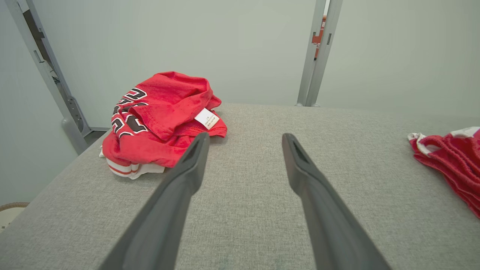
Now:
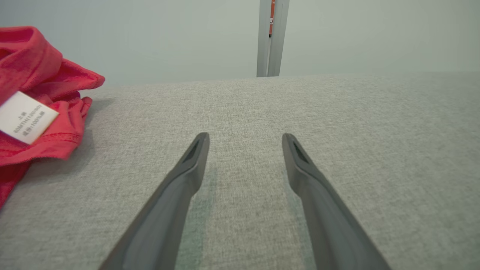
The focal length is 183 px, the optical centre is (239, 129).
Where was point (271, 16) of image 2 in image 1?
[315, 57]
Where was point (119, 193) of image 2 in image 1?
[245, 152]
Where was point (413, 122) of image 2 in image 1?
[387, 145]
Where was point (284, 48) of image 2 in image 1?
[322, 82]
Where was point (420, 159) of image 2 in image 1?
[379, 161]
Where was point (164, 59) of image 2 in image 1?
[231, 83]
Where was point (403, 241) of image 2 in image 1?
[354, 184]
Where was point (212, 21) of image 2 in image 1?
[270, 60]
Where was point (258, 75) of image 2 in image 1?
[298, 100]
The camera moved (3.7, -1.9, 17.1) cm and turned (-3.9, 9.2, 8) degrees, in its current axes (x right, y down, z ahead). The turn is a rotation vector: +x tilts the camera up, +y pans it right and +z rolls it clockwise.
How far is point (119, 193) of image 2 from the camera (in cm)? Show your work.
Match in image 1: (245, 152)
Lens distortion: small
Without the rotation = (245, 152) rotated by (3.9, -9.2, -8) degrees = (218, 141)
Parallax in x = 218 - 119 = 99 px
Pixels from centre = 218 - 239 = -21 px
Depth = (focal length · move right - pixels from centre · move ahead) / parallax = (183 · 3.7 - (-21) · 17.1) / 99 = (677.1 - (-359.1)) / 99 = 1036.2 / 99 = 10.5 cm
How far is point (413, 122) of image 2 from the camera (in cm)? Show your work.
Match in image 1: (387, 145)
Lens distortion: too large to triangulate
Depth by eye ≈ 15.8 cm
